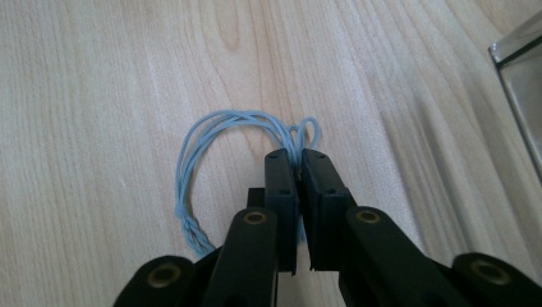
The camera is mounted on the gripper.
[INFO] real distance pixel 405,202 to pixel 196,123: 9.1cm
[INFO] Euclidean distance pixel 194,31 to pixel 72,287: 11.5cm
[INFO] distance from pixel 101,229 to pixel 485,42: 17.8cm
